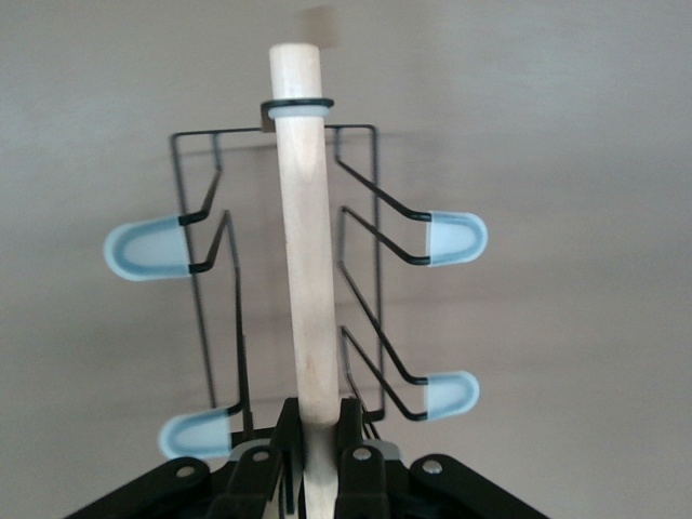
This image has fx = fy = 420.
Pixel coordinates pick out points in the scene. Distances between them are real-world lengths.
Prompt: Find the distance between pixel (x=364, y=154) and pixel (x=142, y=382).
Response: 29.4 cm

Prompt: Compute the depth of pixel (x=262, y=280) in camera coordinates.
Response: 37.0 cm

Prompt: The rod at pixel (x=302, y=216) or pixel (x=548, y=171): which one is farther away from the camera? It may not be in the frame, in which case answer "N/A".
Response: pixel (x=548, y=171)

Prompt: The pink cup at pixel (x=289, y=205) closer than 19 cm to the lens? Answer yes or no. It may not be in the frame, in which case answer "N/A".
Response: N/A

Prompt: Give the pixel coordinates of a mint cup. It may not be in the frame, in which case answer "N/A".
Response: N/A

